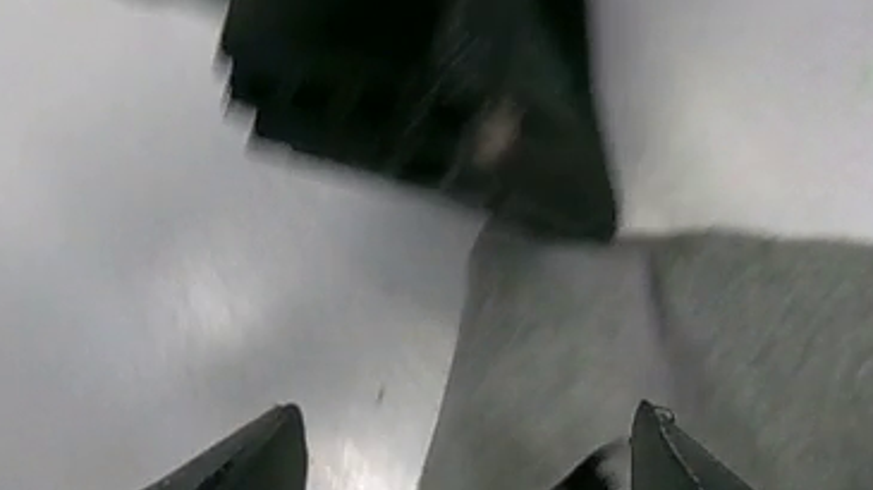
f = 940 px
Question: How far ahead of your fingertips is the grey sock near 826,364, counting only the way the gripper faces, in inches?
Answer: 2.6

Question: Is the grey sock near 826,364 rightward of where the gripper currently is? (Y/N)
Answer: Y

